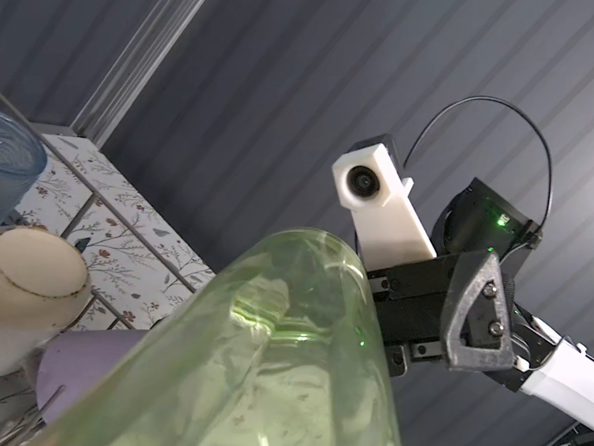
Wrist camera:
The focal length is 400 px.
The distance from the camera to point column 422, row 155 is 0.67 m.
Comparing how far point column 205, row 145 and point column 397, row 265 are from the camera, the farther is point column 205, row 145.
A string stretched from point column 523, row 177 to point column 397, row 265 would measure 0.49 m.
